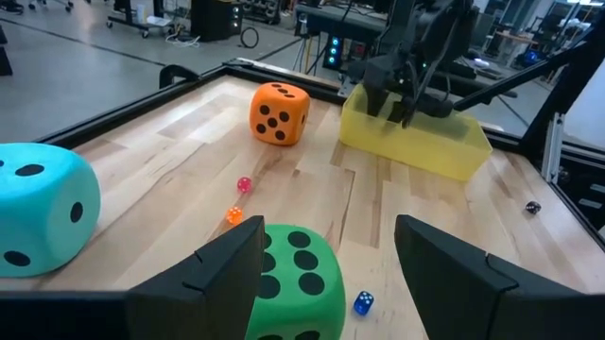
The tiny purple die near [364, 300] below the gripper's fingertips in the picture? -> Yes
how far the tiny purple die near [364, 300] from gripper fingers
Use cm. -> About 19.4cm
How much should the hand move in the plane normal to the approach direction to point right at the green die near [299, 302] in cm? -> 1.4cm to the left / 8.0cm down
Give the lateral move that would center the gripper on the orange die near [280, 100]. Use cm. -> 5.0cm to the left
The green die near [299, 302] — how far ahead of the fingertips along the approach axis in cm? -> About 4.8cm
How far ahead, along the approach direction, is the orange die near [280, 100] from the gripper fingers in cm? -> About 38.4cm
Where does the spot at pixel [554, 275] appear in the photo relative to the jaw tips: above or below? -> Below
